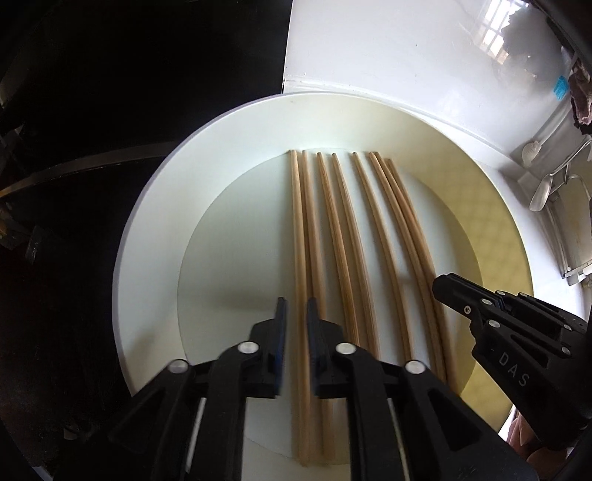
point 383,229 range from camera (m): 0.16
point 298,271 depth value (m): 0.14
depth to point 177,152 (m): 0.11
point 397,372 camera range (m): 0.07
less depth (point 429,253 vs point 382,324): point 382,324
